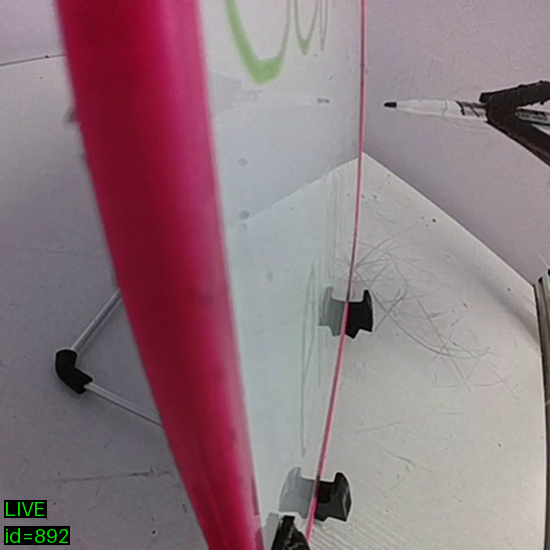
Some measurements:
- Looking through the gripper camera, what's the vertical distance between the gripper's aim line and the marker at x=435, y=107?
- up 0.093 meters
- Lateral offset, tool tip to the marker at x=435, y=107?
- right 0.099 meters
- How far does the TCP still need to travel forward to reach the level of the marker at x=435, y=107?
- approximately 0.200 meters
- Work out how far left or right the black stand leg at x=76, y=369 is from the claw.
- left 0.097 meters
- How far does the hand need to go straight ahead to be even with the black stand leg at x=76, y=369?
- approximately 0.131 meters
